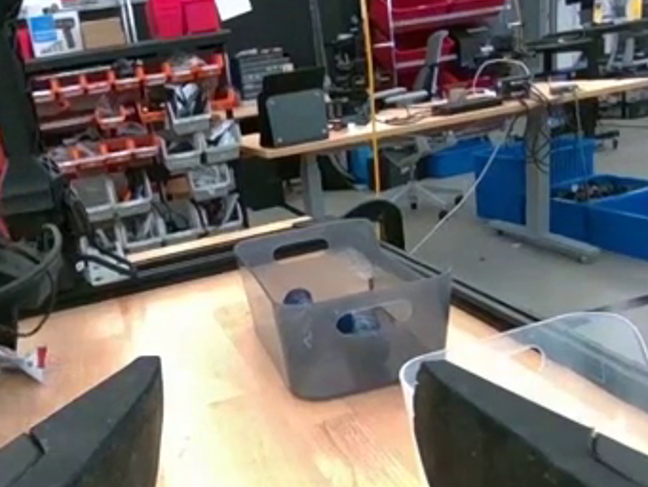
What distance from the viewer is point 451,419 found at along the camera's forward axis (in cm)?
9.1

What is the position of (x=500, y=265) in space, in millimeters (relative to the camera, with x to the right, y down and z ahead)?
(780, 103, 2946)

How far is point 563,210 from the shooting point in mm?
3063

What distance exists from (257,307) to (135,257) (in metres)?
0.343

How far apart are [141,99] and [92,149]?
0.263 m

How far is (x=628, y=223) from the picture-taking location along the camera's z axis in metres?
2.846

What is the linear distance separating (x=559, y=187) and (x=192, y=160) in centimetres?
185.0

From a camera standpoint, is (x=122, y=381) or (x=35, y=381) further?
(x=35, y=381)

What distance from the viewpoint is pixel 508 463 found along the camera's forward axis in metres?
0.077

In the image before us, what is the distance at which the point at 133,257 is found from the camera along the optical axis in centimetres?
83.4

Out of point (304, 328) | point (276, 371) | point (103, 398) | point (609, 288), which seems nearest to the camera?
point (103, 398)

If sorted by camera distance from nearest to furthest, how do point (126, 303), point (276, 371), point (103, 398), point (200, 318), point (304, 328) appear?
1. point (103, 398)
2. point (304, 328)
3. point (276, 371)
4. point (200, 318)
5. point (126, 303)

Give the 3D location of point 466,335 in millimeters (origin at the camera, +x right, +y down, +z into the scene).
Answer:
(120, 81, 557)

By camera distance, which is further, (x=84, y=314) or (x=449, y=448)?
(x=84, y=314)

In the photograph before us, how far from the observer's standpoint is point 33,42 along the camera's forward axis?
79.69 inches

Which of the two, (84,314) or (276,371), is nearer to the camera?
(276,371)

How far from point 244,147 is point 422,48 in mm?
1851

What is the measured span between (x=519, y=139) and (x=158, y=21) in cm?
195.4

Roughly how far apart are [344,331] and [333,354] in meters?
0.019

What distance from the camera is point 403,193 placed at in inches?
143.96

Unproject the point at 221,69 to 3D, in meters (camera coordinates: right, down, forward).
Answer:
(-0.380, -0.632, 2.246)

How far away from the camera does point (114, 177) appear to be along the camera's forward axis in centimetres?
232.2

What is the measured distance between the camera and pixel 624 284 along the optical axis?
2607 mm
